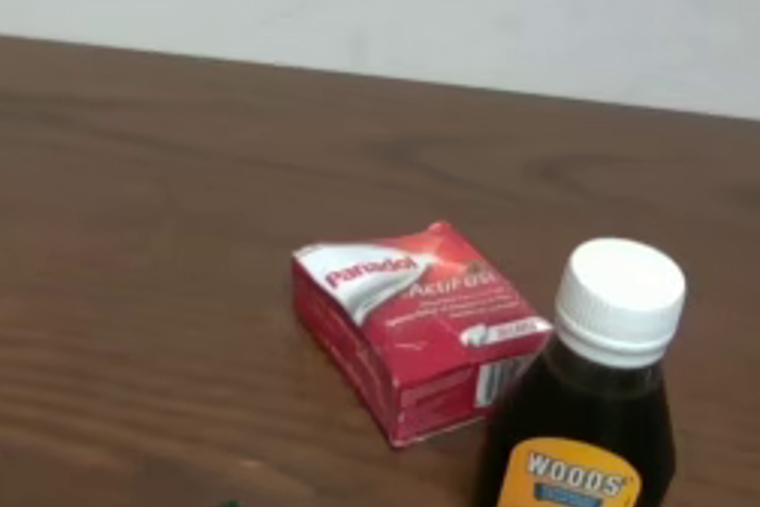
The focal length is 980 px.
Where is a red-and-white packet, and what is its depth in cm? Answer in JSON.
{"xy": [426, 327], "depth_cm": 34.3}
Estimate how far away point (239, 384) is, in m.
0.365
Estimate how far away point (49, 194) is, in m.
0.471
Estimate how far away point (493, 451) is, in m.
0.278
